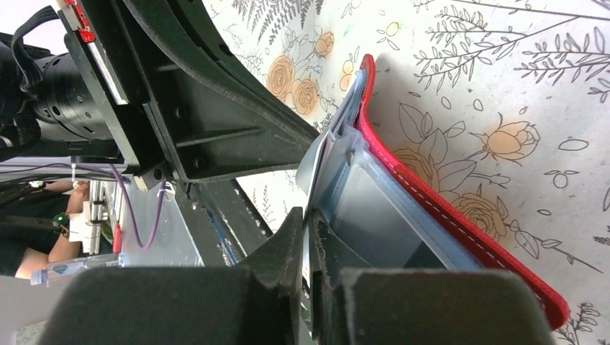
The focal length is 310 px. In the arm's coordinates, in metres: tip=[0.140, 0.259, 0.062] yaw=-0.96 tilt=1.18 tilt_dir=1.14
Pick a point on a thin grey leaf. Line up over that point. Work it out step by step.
Thin grey leaf: pixel (321, 164)
Where the gripper would land: (379, 209)
Gap right in the image ≈ 0.017 m (measured in the arm's xy plane; from this camera angle, the point appears left of the landing spot)
Gap up in the image ≈ 0.022 m
Image right, in the arm's axes = (cos(yaw), sin(yaw)) = (cos(-0.96), sin(-0.96)) = (0.574, -0.819)
Image up, in the arm's axes = (-sin(yaw), cos(yaw)) = (0.819, 0.574)
Move = gap right × image right + gap up × image up = 0.017 × (0.574, -0.819) + 0.022 × (0.819, 0.574) = (0.028, -0.001) m
Goal = tip + move = (0.140, 0.259) + (0.028, -0.001) = (0.168, 0.258) m
Distance to move = √(0.028² + (-0.001)²) = 0.028 m
Lined up before the move (within 0.02 m)? 0.028 ≥ 0.02, so no
